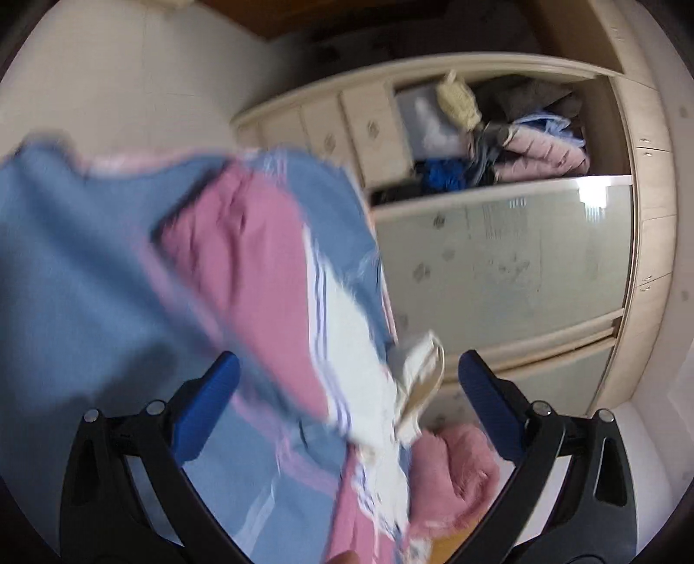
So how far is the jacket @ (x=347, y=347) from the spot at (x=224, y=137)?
1.112 m
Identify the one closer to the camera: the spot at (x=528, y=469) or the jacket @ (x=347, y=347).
the spot at (x=528, y=469)
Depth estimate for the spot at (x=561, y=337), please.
1.065 m
